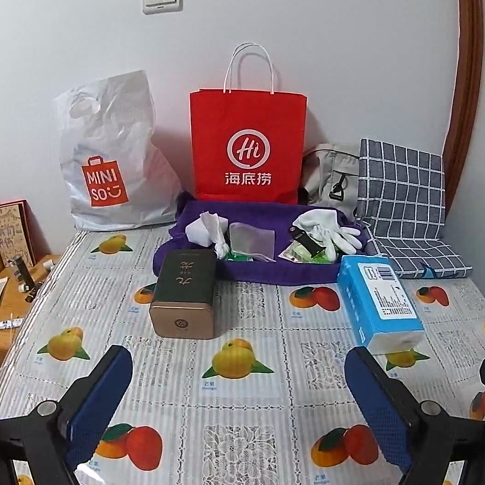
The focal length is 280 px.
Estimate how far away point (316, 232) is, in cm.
50.0
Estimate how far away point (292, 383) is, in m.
0.33
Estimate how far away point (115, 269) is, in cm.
47.8
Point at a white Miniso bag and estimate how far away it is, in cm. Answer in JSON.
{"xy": [110, 159], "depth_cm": 43.9}
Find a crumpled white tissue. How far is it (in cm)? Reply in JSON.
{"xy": [204, 230], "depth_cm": 50.5}
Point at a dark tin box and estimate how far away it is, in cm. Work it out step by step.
Pixel: (186, 295)
Edge pixels: (154, 292), (213, 294)
Apparent span = √((213 − 154)² + (294 − 292)²) = 59 px
Actual span ≈ 7.8 cm
Distance from the camera = focal length × actual span / apparent span = 280 × 7.8 / 59 = 37.0 cm
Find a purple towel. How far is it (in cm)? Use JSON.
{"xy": [257, 269], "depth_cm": 45.1}
